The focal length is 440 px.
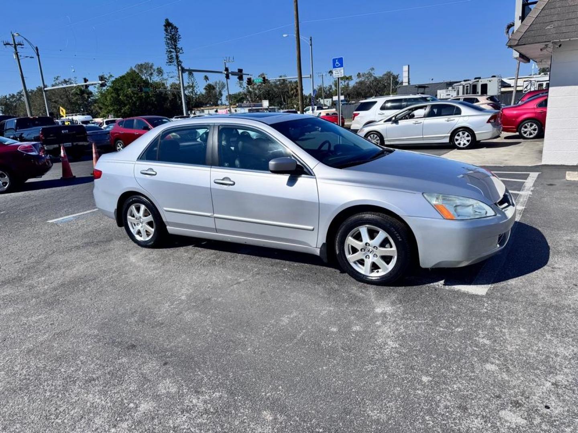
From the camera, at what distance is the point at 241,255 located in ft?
16.4

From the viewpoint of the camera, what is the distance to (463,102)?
520 inches

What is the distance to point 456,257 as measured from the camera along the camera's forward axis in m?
3.59

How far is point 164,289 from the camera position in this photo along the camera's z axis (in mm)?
4223

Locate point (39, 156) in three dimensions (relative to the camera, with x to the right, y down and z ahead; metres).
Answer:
(-6.05, -1.47, 10.58)

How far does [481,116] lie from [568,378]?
11535 mm

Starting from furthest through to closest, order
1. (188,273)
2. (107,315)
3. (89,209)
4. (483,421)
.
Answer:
(89,209) > (188,273) > (107,315) > (483,421)

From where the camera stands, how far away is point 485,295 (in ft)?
12.1

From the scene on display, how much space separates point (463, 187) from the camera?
3771 millimetres

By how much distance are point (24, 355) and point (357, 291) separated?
105 inches

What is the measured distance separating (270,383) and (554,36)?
9.79 metres

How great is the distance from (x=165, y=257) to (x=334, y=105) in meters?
64.1

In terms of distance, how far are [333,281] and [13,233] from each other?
17.1 ft

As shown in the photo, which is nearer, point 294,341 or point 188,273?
point 294,341

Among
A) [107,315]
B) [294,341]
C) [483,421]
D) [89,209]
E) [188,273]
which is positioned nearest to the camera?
[483,421]

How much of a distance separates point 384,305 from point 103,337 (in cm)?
226

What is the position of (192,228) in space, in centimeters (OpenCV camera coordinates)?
(-109, 13, 489)

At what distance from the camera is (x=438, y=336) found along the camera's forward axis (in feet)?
10.3

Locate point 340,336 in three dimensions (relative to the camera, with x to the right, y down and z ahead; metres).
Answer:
(0.38, 0.89, 3.21)

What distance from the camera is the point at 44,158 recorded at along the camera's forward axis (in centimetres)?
1074

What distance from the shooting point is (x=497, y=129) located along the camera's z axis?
42.1 ft

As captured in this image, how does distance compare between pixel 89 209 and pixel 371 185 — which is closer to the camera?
pixel 371 185
